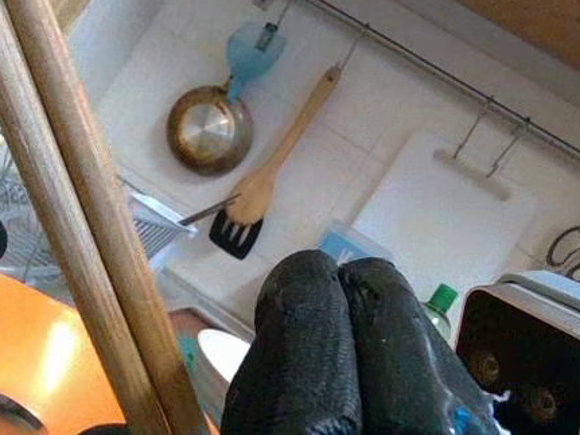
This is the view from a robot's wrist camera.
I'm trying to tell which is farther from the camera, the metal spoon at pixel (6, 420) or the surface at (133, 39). I think the surface at (133, 39).
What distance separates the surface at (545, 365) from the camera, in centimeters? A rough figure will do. The surface at (545, 365) sits about 13 centimeters away.
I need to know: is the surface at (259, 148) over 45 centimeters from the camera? yes
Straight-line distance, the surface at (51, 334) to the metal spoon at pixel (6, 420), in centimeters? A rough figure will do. About 7 centimeters.
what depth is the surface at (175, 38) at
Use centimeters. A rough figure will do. Somewhere near 87 centimeters.
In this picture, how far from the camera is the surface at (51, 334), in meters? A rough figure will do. 0.33 meters, roughly.
